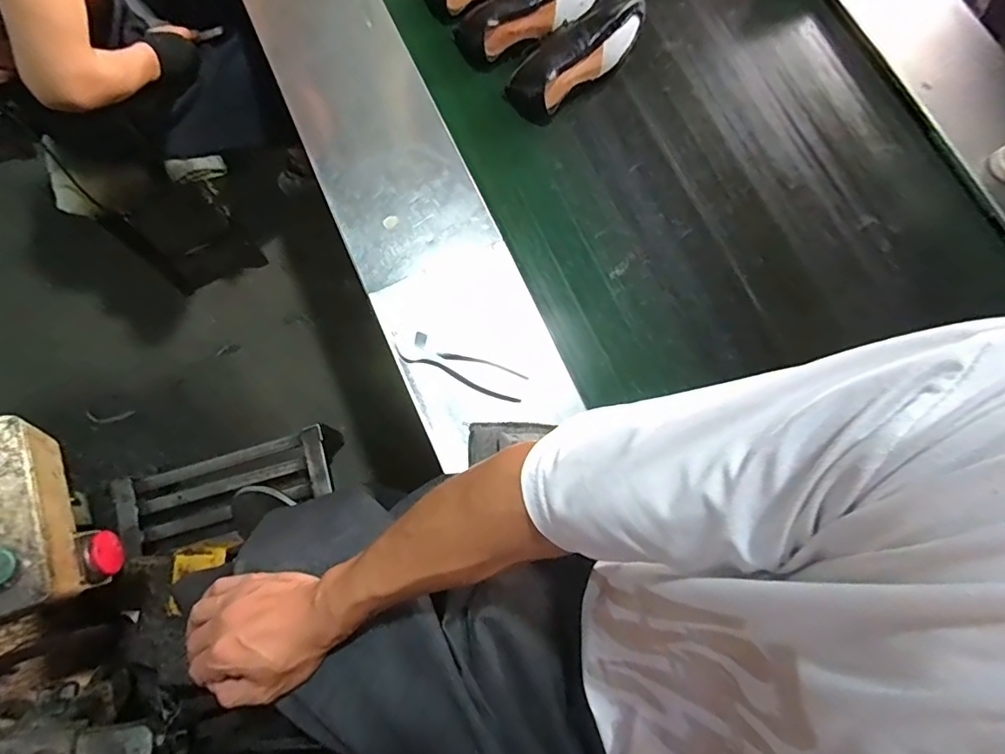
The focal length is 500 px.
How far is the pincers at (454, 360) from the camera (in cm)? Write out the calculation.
Endpoints: (392, 348), (522, 398)
Actual size ≈ 19.6 cm
Size in the image = sqrt((522 - 392)^2 + (398 - 348)^2) = 139 px
Depth = focal length * actual size / size in the image = 500 * 19.6 / 139 = 70.5 cm
